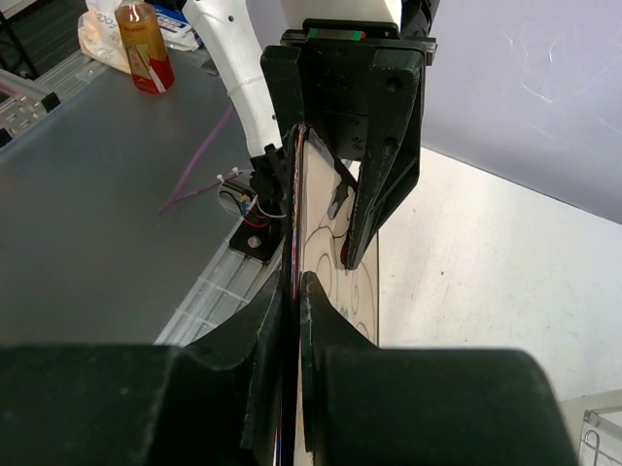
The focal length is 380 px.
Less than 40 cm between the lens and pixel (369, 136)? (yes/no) Yes.
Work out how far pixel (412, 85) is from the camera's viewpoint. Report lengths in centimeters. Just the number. 17.2
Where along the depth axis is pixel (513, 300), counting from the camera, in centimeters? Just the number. 57.8
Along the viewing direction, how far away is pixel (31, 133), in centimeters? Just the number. 65.3
